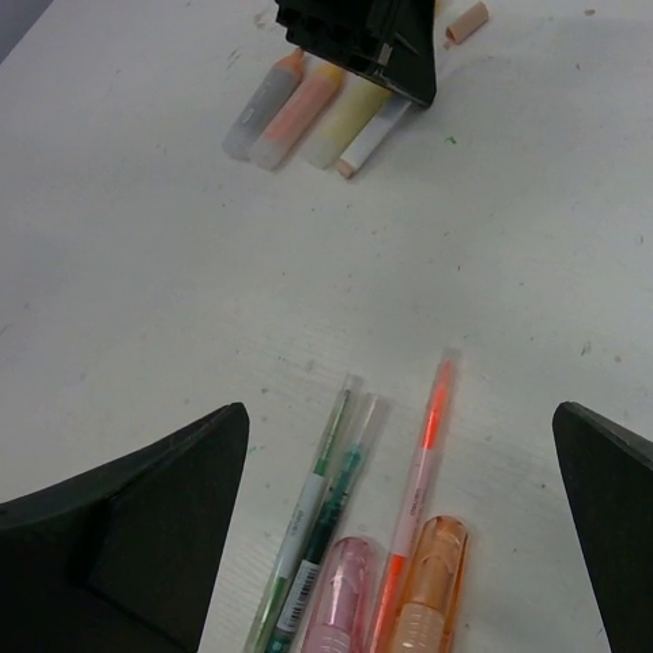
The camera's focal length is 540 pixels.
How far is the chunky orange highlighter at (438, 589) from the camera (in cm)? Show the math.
Actual span ≈ 2.3 cm
Edges: (405, 581), (458, 594)
Span in pixels = √((458 − 405)² + (594 − 581)²) = 55 px
Distance = focal length × actual span / span in pixels = 540 × 2.3 / 55 = 22.6 cm
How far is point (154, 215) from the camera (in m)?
0.380
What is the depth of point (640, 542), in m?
0.097
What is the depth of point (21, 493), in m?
0.315
